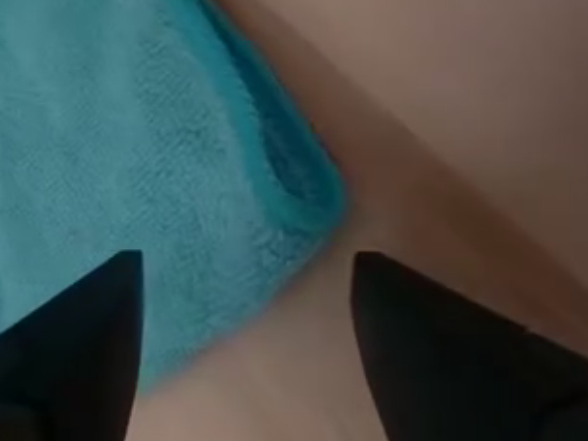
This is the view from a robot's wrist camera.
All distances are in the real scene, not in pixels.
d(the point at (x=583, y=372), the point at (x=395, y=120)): 5.7cm
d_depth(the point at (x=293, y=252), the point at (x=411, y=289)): 3.8cm
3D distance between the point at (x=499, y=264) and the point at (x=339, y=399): 4.3cm
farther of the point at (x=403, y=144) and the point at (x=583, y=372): the point at (x=403, y=144)
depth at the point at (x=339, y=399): 13.2cm
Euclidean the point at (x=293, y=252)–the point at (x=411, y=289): 4.1cm
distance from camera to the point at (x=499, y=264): 11.3cm
